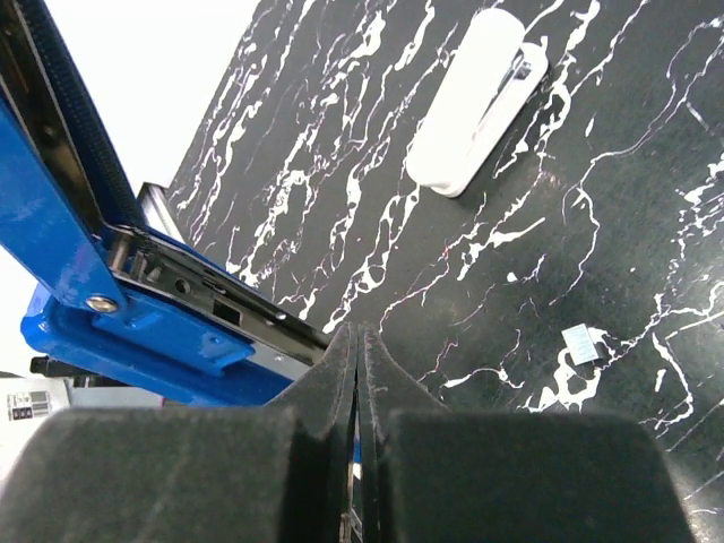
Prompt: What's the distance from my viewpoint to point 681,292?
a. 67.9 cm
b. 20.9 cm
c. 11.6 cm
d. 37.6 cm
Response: b. 20.9 cm

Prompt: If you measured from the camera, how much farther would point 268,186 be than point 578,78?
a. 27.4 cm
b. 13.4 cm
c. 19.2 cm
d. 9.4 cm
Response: c. 19.2 cm

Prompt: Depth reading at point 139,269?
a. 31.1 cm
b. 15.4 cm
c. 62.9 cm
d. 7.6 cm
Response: b. 15.4 cm

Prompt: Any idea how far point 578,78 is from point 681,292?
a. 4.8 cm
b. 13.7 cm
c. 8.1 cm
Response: b. 13.7 cm

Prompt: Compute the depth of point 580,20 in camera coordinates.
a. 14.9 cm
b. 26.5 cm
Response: b. 26.5 cm

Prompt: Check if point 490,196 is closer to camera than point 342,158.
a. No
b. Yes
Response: b. Yes

